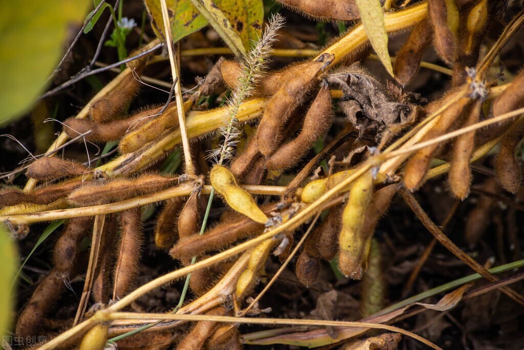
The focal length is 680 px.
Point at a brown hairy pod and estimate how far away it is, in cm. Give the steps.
Pixel: (53, 278)
Endpoints: (23, 336), (85, 217)
Size in pixels = sqrt((85 - 23)^2 + (336 - 217)^2) = 134 px
True size: about 5.2 cm
Distance = focal length * true size / size in pixels = 680 * 5.2 / 134 = 26.4 cm
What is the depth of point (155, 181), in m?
0.24
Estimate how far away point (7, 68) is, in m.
0.17
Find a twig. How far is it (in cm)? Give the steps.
Pixel: (93, 71)
Endpoints: (38, 98), (161, 44)
Size in pixels = sqrt((161 - 38)^2 + (98 - 44)^2) = 134 px
True size: about 5.5 cm
Distance = focal length * true size / size in pixels = 680 * 5.5 / 134 = 27.9 cm
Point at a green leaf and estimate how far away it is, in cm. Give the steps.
Pixel: (37, 244)
Endpoints: (11, 287), (59, 220)
Size in pixels = sqrt((59 - 11)^2 + (287 - 220)^2) = 82 px
True size: about 3.2 cm
Distance = focal length * true size / size in pixels = 680 * 3.2 / 82 = 26.5 cm
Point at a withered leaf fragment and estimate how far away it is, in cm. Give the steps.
Pixel: (368, 101)
Endpoints: (330, 74), (405, 122)
Size in pixels = sqrt((405 - 330)^2 + (122 - 74)^2) = 89 px
True size: about 3.2 cm
Distance = focal length * true size / size in pixels = 680 * 3.2 / 89 = 24.4 cm
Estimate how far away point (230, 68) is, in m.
0.26
